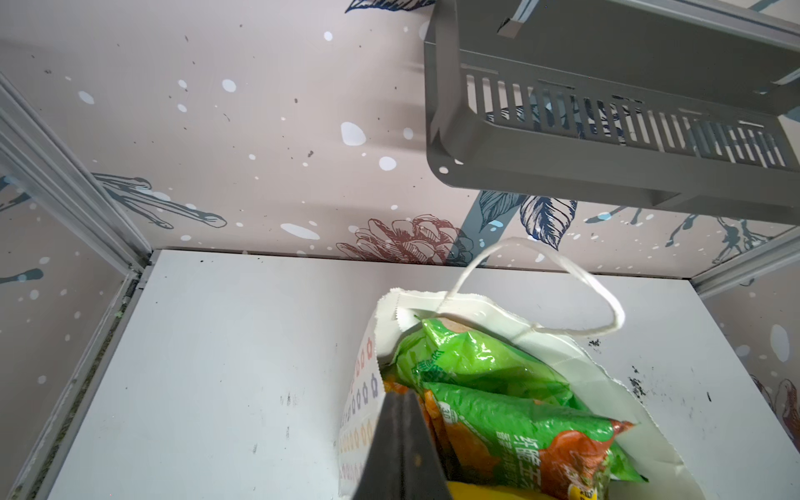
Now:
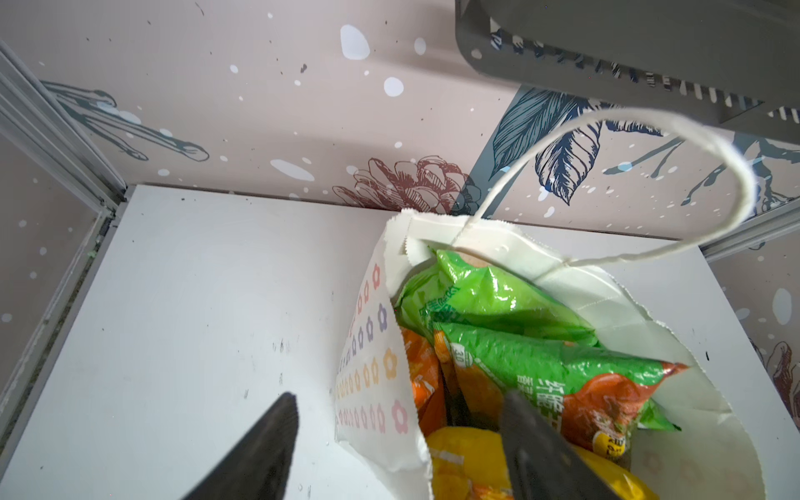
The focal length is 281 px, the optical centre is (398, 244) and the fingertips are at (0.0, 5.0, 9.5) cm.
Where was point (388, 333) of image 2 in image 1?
[378, 400]
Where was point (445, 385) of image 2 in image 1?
[437, 440]
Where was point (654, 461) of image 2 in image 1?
out of view
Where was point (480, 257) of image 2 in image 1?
[461, 322]
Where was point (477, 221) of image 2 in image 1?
[454, 294]
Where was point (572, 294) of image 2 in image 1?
[546, 352]
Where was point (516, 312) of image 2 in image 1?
[495, 370]
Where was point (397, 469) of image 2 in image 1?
out of view
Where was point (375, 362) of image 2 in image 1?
[370, 424]
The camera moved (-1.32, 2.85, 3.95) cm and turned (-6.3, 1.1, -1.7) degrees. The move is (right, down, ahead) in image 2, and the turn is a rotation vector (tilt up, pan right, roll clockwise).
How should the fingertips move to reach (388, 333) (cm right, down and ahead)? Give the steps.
Match in image 1: (378, 400)
Lens distortion: small, but non-square pixels can throw off triangulation
Depth ≈ 15.1 cm
Right of the camera ≈ -0.5 cm
Down from the camera ≈ 4.5 cm
From the fingertips = (right, down, depth) - fingertips = (-0.5, 4.5, 15.1) - (0.0, 5.0, 9.5) = (-0.5, -0.5, 5.6) cm
Between the fingers? no
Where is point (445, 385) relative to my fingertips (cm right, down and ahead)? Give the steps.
Match in image 1: (437, 440)
Lens distortion: small
With the camera's turn undone = (437, 440) rotated by (6.3, -1.1, 1.7) degrees = (424, 398)
Disparity in x = 424 - 445 = -21 px
Pixels from centre = 424 - 398 = 26 px
Depth = (focal length * move right - pixels from centre * move ahead) / disparity = (281 * (-1.32) - 26 * 3.95) / (-21) = (-370.92 - 102.7) / (-21) = -473.62 / (-21) = 22.6 cm
Right of the camera ≈ 3.8 cm
Down from the camera ≈ 10.6 cm
From the fingertips = (right, down, depth) - fingertips = (3.8, 10.6, 22.6) - (0.0, 5.0, 9.5) = (3.8, 5.6, 13.1) cm
Between the fingers? no
